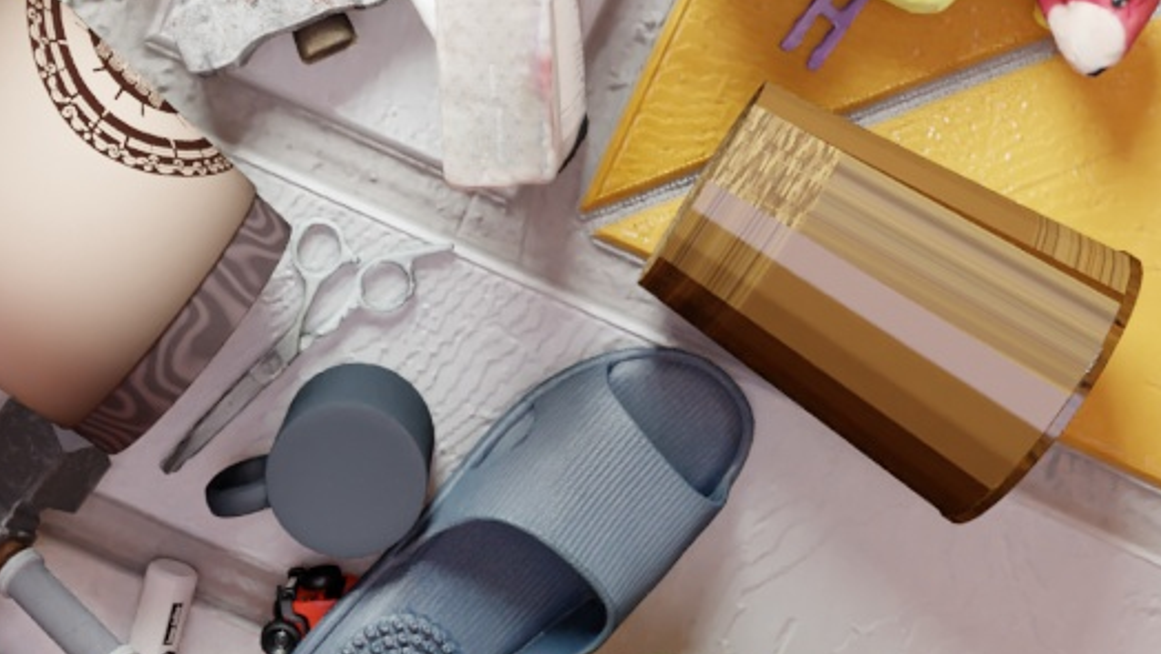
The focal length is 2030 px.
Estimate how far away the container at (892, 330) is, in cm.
85.5
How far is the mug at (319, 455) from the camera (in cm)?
91.9
